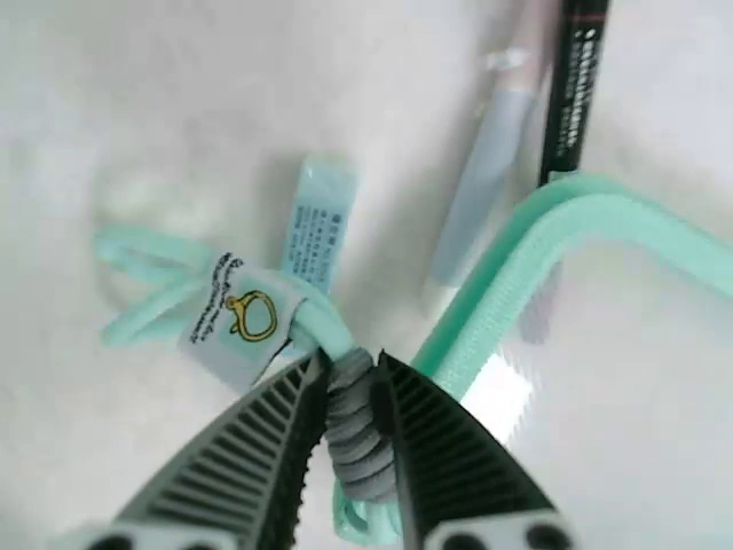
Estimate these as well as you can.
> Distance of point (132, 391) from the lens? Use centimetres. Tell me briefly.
Point (132, 391) lies at roughly 22.1 cm from the camera.
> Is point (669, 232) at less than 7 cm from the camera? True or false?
False
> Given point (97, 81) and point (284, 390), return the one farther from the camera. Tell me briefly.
Of the pair point (97, 81) and point (284, 390), the one farther out is point (97, 81).
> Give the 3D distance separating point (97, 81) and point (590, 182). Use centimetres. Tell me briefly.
Measured in 3D, the distance from point (97, 81) to point (590, 182) is 16.1 cm.
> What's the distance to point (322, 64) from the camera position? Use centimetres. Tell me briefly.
Point (322, 64) appears at a camera distance of 16.7 cm.
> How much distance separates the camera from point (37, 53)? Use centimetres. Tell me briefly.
The z-distance from the camera to point (37, 53) is 16.7 cm.
